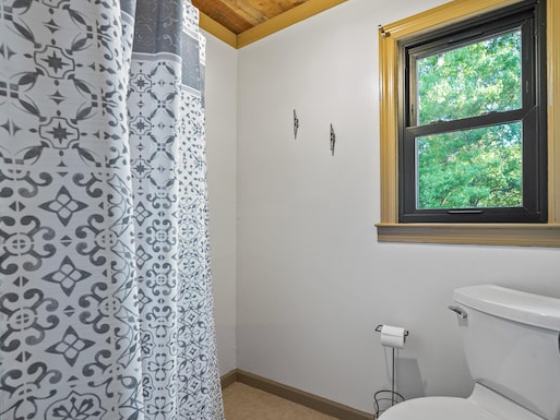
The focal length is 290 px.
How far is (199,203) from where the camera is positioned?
1146 millimetres

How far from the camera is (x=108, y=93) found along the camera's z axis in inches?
19.6

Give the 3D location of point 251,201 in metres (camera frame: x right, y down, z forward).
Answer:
(-0.19, -0.06, 2.08)

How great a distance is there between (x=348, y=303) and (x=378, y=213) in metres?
0.54

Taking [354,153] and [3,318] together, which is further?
[354,153]

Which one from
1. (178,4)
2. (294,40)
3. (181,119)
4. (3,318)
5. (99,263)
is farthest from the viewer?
(294,40)

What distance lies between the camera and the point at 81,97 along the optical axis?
0.48 meters

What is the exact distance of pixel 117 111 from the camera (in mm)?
509

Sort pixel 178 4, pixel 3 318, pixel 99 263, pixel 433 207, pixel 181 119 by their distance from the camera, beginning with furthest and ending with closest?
pixel 433 207
pixel 181 119
pixel 178 4
pixel 99 263
pixel 3 318

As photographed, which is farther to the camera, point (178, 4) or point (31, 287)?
point (178, 4)

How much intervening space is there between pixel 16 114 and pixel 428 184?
155 centimetres

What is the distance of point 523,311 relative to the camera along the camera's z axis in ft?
3.13

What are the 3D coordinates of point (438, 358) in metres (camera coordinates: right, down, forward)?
(0.76, 0.71, 1.36)

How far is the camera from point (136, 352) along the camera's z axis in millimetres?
497

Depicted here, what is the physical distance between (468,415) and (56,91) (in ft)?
4.94

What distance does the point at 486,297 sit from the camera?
109 cm

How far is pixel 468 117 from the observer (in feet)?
4.53

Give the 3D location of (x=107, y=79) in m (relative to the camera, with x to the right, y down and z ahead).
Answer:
(-0.28, -0.21, 0.50)

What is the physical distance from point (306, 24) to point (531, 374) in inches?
81.3

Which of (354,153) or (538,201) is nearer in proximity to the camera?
(538,201)

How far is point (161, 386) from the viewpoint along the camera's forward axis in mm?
693

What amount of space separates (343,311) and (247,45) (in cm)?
192

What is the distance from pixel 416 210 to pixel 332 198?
0.46m
